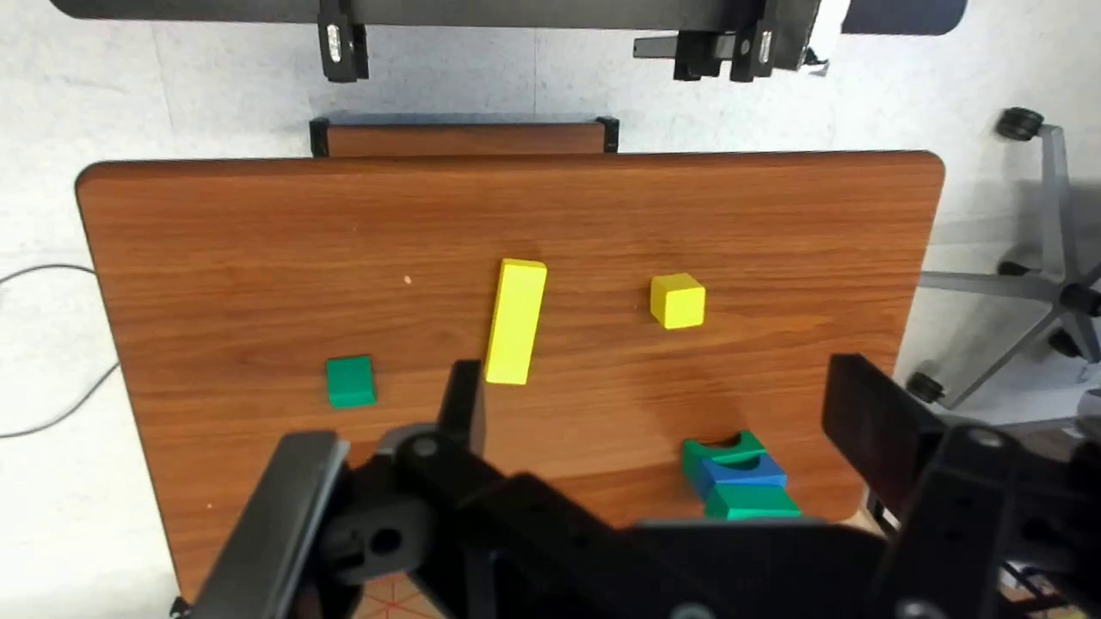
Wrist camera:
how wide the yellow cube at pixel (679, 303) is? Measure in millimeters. 38
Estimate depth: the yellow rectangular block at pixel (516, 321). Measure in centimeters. 43.9
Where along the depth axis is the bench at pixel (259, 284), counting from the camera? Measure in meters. 0.413
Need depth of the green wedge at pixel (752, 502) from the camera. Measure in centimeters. 45.5
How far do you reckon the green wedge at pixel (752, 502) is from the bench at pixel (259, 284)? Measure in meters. 0.372
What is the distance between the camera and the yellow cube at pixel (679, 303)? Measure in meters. 0.427
